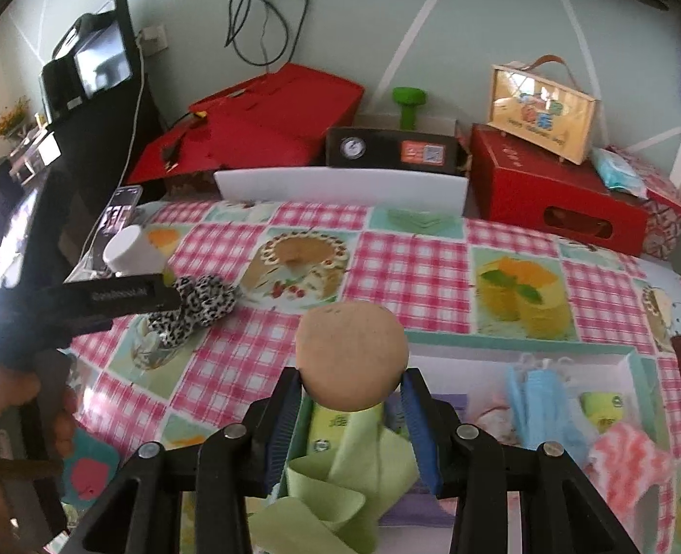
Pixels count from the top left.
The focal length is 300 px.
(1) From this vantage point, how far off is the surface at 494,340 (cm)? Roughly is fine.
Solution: Estimated at 20 centimeters.
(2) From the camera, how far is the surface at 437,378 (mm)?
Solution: 212 millimeters from the camera.
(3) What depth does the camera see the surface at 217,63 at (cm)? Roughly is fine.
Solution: 57 centimeters from the camera.
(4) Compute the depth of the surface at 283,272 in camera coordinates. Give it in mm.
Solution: It's roughly 313 millimeters from the lens.
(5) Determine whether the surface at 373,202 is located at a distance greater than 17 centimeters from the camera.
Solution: Yep
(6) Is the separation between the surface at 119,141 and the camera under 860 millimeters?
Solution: Yep
